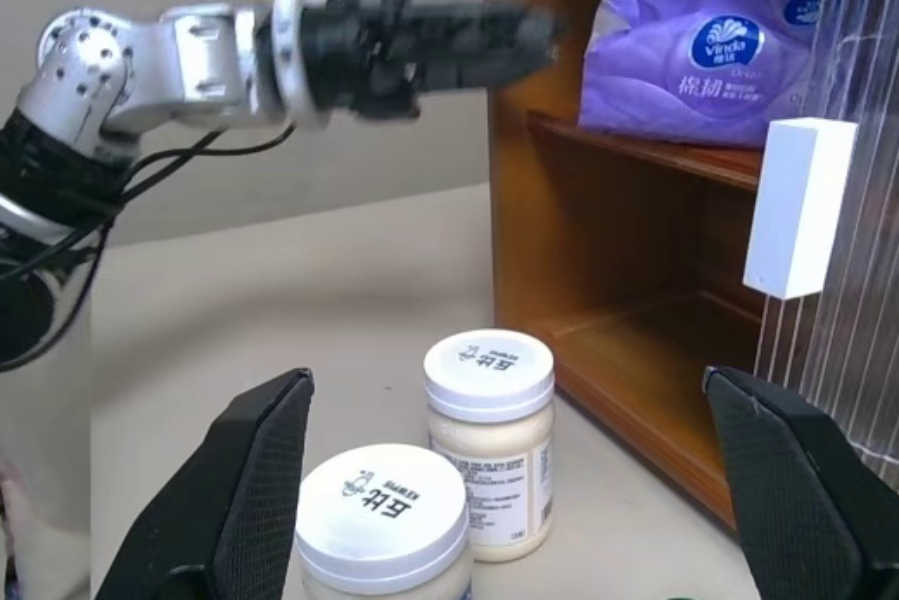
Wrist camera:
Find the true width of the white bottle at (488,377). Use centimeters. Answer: 4.8 cm.
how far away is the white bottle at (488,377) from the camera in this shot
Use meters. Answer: 0.265 m.
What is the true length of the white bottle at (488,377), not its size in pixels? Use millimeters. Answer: 97 mm.
